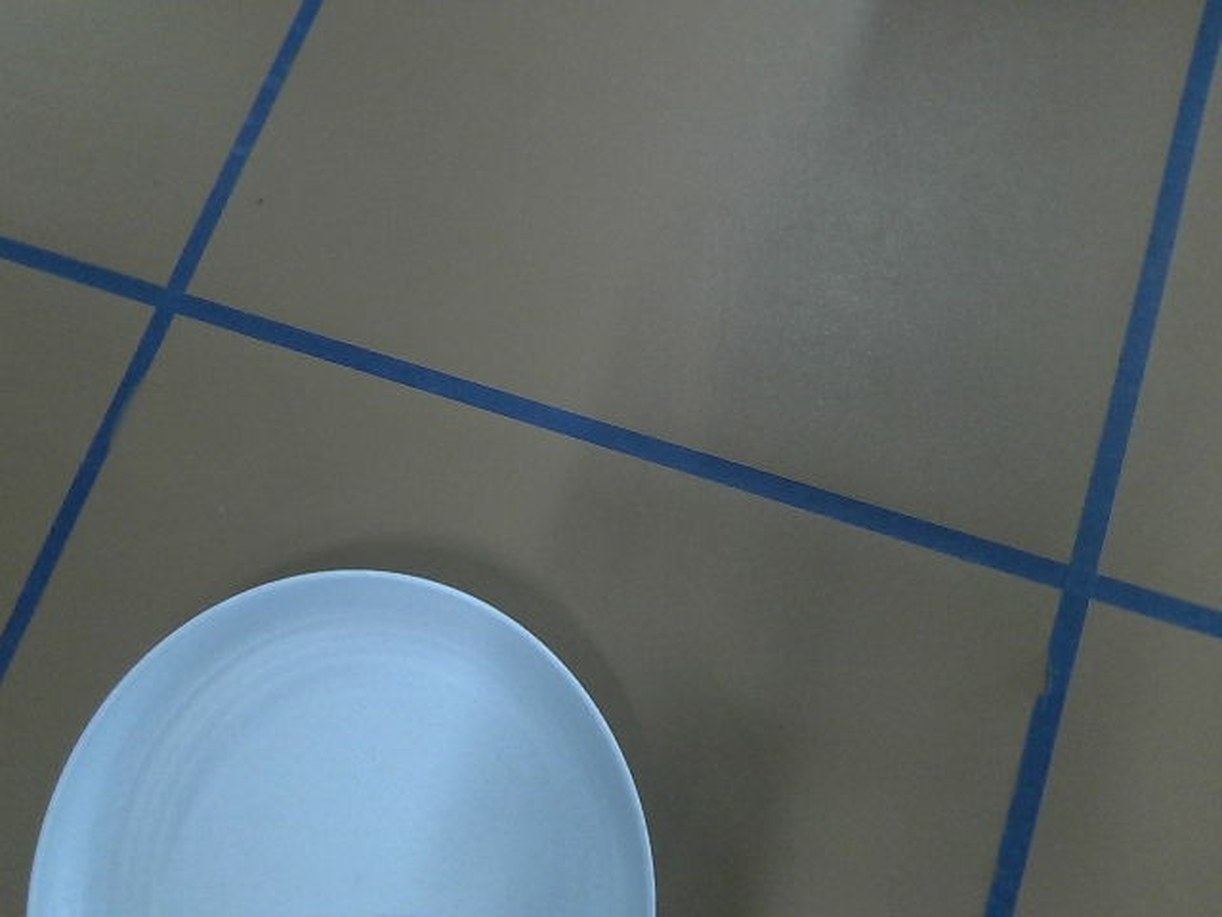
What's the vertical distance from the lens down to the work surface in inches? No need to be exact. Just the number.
14
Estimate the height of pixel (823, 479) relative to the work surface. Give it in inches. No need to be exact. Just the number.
0
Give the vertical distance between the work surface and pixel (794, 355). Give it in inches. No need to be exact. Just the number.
0
